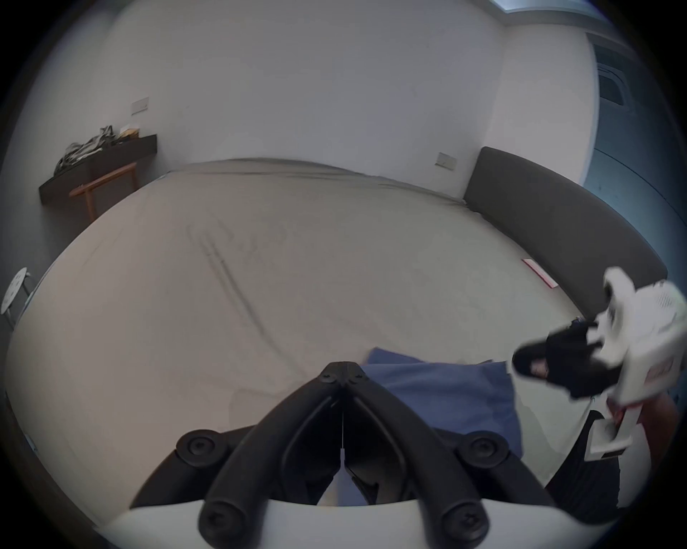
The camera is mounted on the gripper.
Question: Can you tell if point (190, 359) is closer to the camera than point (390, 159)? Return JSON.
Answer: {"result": true}

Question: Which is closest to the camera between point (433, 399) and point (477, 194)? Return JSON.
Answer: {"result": "point (433, 399)"}

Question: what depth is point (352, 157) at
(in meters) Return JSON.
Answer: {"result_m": 1.134}

